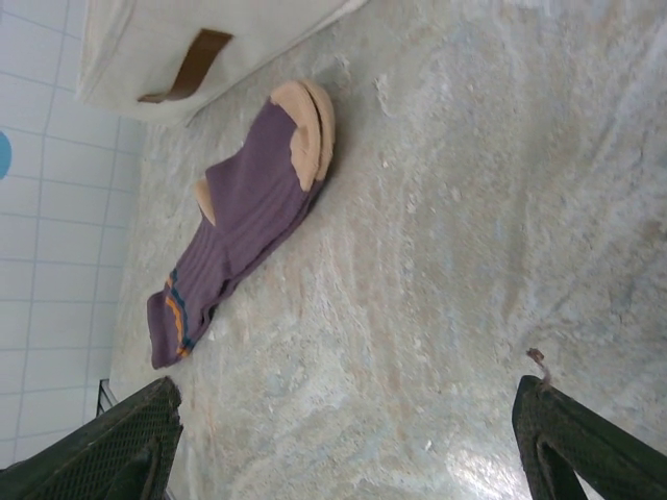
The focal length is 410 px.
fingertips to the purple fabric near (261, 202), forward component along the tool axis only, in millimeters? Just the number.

189

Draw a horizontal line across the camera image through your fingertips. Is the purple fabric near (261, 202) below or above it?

above

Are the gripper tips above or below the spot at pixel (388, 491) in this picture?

above

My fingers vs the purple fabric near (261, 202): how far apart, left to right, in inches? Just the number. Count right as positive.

-2.2

